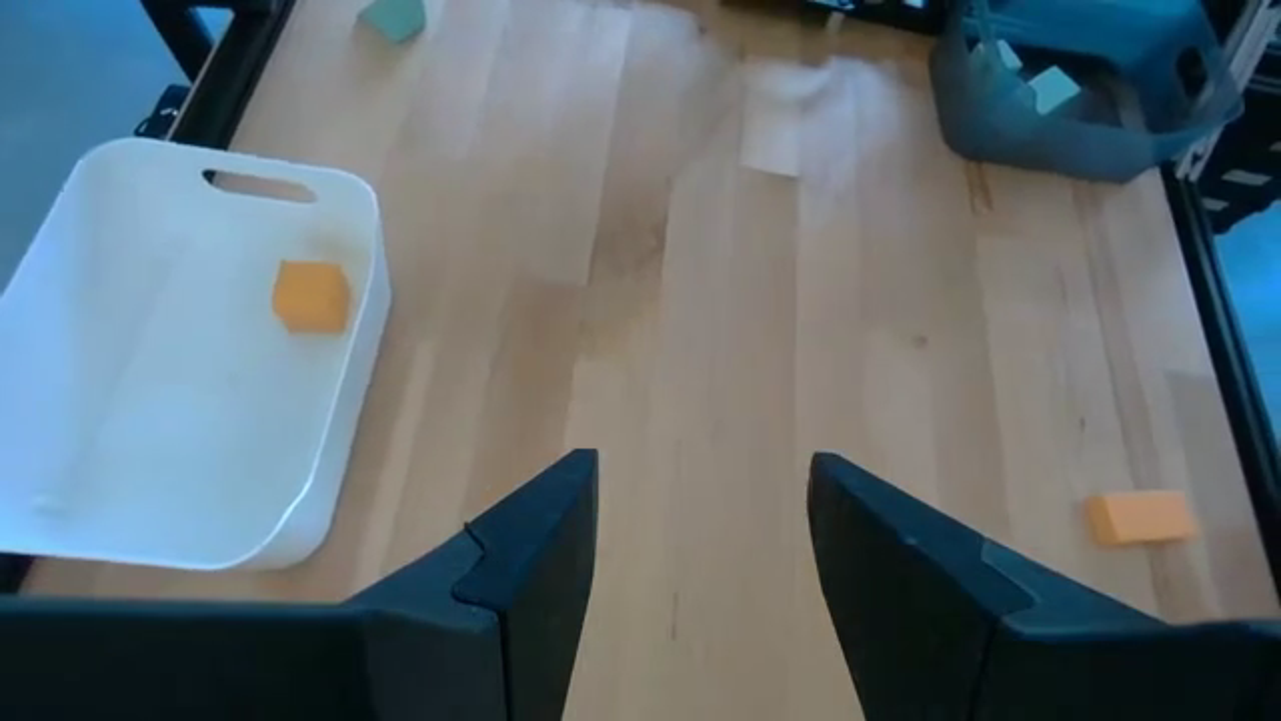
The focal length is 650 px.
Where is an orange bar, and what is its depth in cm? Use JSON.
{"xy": [1141, 519], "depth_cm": 40.8}
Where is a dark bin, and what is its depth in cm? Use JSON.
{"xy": [1081, 91], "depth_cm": 57.1}
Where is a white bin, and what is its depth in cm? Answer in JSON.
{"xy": [171, 361], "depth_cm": 36.1}
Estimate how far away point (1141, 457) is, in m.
0.443
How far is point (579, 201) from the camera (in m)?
0.451
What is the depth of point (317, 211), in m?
0.360
